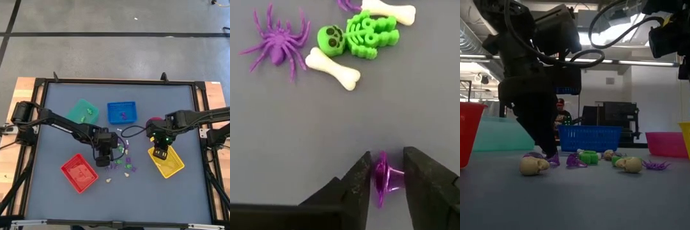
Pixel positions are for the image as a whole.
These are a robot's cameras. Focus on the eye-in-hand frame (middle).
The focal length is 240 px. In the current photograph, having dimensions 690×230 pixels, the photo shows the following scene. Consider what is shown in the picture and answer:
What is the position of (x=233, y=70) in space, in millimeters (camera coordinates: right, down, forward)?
(-50, -20, 110)

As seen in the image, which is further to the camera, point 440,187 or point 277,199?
point 277,199

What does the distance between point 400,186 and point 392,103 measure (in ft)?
0.123

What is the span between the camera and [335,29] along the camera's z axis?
0.326 feet

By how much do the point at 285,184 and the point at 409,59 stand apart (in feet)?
0.263

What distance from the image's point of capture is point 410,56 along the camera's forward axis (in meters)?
0.108

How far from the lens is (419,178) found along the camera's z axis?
75mm

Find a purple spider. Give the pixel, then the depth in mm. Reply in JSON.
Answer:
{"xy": [277, 45], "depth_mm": 106}

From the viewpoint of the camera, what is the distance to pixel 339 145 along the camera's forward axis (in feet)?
0.354

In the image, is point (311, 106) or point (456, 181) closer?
point (456, 181)

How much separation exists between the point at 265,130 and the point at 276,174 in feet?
0.067

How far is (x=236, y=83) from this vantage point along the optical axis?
11.0 centimetres

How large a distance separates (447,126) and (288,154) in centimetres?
7.4

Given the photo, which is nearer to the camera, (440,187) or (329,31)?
(440,187)

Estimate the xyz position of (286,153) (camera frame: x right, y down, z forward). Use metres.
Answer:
(-0.026, 0.017, 0.108)

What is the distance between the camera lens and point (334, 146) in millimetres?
108

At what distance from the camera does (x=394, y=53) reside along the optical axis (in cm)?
10.8

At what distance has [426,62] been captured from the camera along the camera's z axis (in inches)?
4.25
